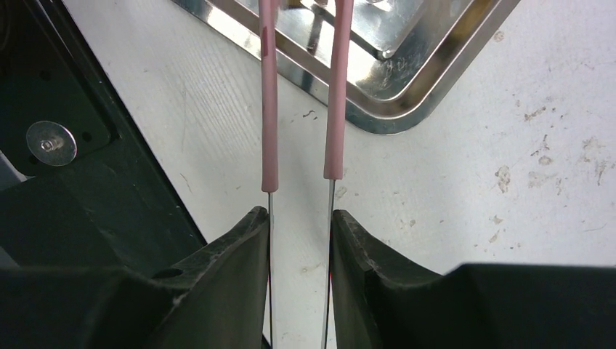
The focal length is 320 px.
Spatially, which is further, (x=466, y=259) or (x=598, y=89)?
(x=466, y=259)

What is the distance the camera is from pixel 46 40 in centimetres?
18.0

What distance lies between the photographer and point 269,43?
0.414 ft

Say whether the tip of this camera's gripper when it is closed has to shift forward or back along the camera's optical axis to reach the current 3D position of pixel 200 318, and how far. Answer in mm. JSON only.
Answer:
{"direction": "back", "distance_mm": 99}

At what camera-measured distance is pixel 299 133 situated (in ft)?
0.704

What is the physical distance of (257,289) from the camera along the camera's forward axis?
8.9 cm

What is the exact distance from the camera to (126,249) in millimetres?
237

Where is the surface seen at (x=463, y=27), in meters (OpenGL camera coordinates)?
(0.097, 0.090, -0.192)

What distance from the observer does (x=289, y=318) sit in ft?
0.891

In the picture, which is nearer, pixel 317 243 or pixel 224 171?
pixel 224 171

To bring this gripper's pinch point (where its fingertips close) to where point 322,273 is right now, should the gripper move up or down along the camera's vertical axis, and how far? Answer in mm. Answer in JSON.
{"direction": "down", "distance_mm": 62}

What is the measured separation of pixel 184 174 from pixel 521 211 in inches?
10.12

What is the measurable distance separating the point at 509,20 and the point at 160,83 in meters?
0.223

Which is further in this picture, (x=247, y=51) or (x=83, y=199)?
(x=83, y=199)

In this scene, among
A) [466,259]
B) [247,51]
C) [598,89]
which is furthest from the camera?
[466,259]

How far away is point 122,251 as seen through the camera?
23.6 cm

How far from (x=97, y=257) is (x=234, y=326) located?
0.755 ft

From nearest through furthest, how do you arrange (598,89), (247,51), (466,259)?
(247,51) → (598,89) → (466,259)

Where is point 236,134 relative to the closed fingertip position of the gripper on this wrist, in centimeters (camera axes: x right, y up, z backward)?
(-4.4, 4.5, -6.4)

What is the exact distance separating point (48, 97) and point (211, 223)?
0.423 ft

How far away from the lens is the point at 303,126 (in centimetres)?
21.3

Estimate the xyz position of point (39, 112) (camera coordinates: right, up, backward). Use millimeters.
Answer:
(-166, 38, -195)

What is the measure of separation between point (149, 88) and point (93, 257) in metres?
0.138

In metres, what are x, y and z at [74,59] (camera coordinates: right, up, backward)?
(-0.141, 0.070, -0.190)

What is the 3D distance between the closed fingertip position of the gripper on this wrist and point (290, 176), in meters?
0.078

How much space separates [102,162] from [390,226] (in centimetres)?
21.2

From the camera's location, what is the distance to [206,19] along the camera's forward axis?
18.1cm
